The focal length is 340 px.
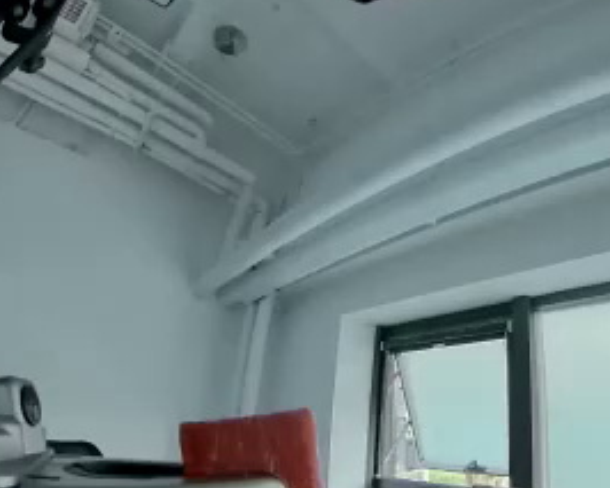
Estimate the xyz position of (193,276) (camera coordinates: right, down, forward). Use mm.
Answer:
(-761, 202, 2550)

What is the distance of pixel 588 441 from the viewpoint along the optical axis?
0.819 metres

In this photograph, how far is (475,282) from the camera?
3.875 ft

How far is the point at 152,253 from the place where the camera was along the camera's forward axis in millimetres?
2470

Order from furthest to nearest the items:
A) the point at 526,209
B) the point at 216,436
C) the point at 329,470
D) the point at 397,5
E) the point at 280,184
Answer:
the point at 280,184, the point at 397,5, the point at 329,470, the point at 526,209, the point at 216,436

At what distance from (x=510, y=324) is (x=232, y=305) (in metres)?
1.924

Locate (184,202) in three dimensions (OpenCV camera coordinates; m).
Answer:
(-0.849, -0.294, 2.664)

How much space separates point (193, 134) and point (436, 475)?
257.2 cm

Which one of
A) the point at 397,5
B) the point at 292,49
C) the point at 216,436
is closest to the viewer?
the point at 216,436

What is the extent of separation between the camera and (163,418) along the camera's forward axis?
2.148 metres

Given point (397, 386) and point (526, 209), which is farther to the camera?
point (397, 386)

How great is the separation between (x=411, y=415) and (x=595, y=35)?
213.2 cm

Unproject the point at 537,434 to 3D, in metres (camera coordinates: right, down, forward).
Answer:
(0.815, 0.716, 0.958)

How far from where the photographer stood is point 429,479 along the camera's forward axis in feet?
4.983

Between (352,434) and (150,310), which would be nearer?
(352,434)

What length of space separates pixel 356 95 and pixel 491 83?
1.001 m

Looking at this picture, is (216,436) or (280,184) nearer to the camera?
(216,436)

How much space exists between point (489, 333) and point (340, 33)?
1.860m

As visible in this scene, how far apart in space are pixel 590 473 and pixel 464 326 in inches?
33.57

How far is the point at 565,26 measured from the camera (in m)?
1.215

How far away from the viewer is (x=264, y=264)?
2097 millimetres

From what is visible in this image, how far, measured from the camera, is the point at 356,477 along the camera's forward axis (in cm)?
151.9

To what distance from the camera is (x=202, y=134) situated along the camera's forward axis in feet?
8.174
